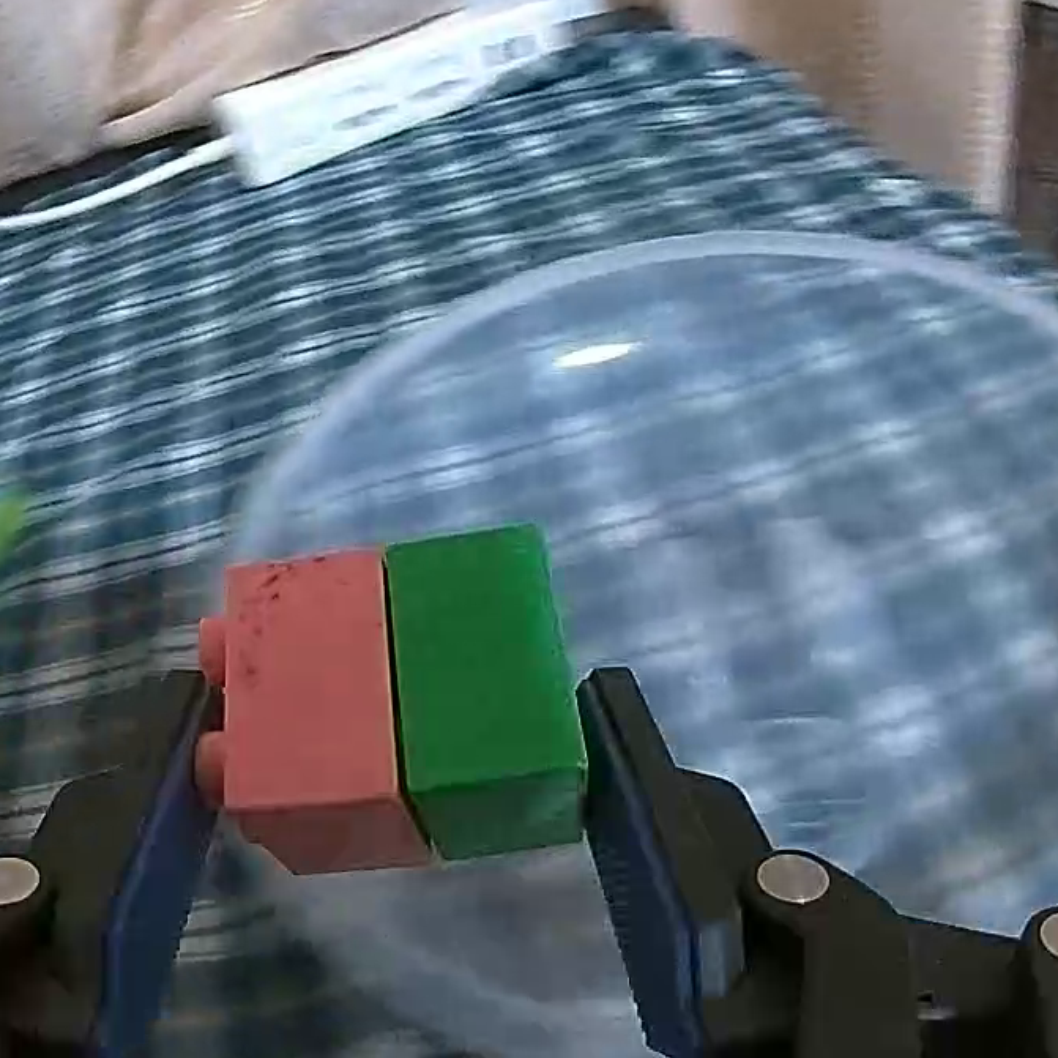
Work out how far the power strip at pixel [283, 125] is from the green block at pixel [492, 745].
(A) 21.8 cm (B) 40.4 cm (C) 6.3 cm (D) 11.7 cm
B
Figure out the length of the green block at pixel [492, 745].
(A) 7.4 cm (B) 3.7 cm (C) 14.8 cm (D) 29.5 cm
B
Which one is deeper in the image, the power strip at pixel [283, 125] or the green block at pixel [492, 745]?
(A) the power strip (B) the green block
A
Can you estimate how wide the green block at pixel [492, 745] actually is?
1.9 cm
